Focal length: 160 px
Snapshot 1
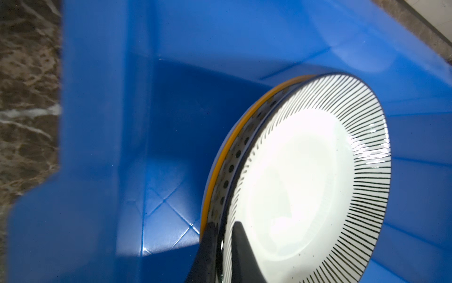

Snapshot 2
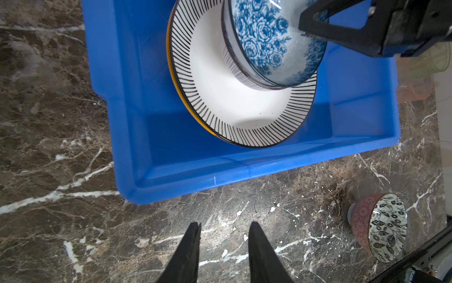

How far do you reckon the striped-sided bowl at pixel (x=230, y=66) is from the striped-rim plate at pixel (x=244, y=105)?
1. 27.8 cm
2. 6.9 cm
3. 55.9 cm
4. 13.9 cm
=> 2.
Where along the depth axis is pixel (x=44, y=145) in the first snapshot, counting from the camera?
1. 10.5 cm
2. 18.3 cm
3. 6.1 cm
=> 1.
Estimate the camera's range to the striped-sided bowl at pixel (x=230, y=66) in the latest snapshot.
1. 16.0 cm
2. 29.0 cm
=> 1.
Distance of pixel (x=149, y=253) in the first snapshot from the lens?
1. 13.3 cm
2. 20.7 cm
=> 1.
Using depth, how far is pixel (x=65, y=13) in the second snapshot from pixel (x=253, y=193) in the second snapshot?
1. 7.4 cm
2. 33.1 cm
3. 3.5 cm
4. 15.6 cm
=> 2.
